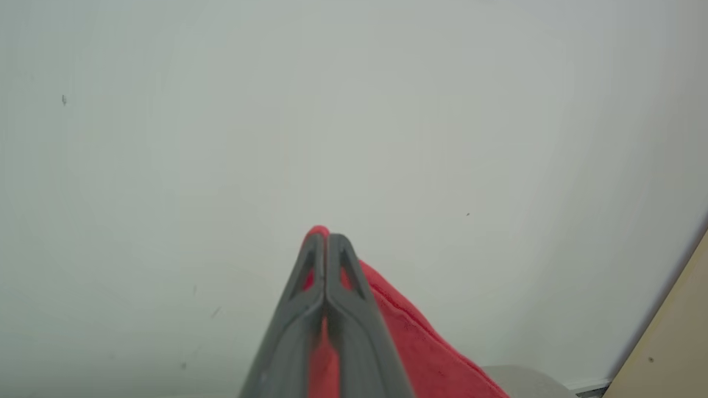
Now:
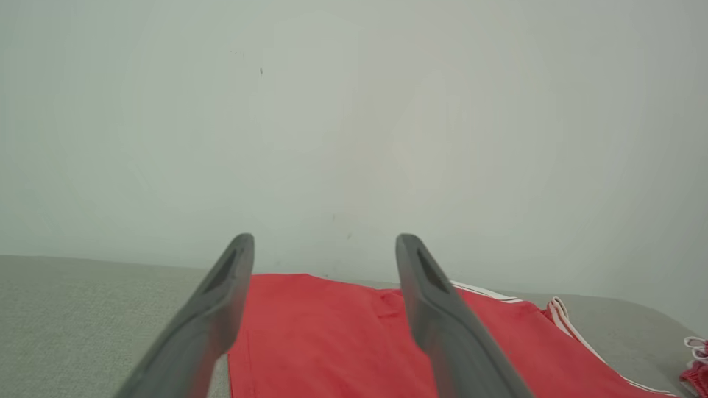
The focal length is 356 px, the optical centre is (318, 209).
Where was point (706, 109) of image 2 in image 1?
[620, 178]
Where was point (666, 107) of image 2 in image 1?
[585, 177]
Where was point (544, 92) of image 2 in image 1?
[470, 159]
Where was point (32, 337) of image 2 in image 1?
out of view
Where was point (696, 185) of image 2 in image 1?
[605, 251]
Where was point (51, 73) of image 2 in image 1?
out of view
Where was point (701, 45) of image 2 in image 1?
[622, 116]
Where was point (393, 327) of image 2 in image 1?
out of view
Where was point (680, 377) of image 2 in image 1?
out of view
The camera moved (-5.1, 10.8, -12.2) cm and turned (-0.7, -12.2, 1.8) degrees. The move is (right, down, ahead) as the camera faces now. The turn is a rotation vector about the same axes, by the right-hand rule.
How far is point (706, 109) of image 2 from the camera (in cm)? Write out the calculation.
Match in image 1: (620, 178)
Lens distortion: too large to triangulate
Depth: about 64.1 cm
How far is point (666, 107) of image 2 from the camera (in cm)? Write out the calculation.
Match in image 1: (585, 177)
Lens distortion: too large to triangulate
Depth: about 62.6 cm
